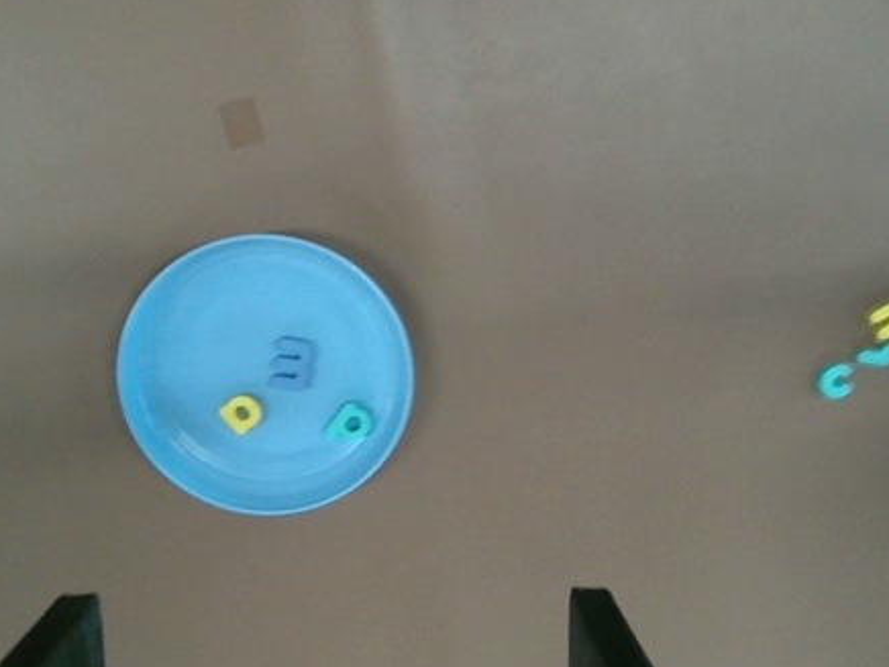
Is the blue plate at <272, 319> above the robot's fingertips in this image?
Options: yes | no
yes
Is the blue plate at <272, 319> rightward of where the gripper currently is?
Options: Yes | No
No
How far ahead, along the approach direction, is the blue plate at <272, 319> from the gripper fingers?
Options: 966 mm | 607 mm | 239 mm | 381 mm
381 mm
